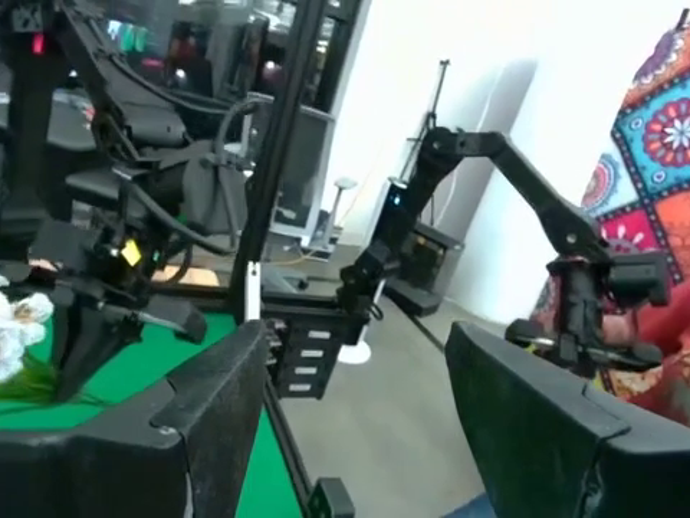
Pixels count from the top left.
(1) what's the real distance the spot at pixel <486, 225> to the spot at pixel <490, 302>
[feet] Just the number.
Solution: 1.8
(2) I'd like the distance from the camera to the spot at pixel <490, 302>. [feet] Just the number.
Solution: 11.3
(3) Say whether the spot at pixel <486, 225> is located less than 6 ft from the camera that shot this. Yes or no?
Solution: no
(4) What depth would a depth sensor at the camera report for the spot at pixel <403, 289>, in feet? Just the number.
Solution: 11.3
